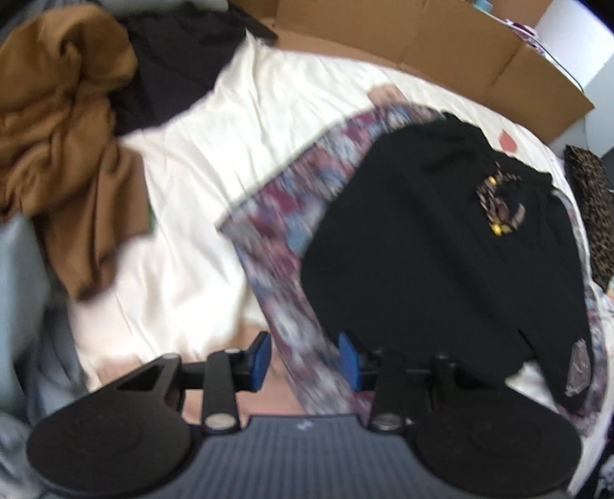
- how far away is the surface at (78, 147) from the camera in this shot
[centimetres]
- 21.1 centimeters
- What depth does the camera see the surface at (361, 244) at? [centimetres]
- 27.5 centimeters
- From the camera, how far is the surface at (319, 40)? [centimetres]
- 51.6 centimeters
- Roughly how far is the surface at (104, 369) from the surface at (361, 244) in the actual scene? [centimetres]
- 27.2 centimeters
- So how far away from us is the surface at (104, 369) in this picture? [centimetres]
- 18.8 centimeters
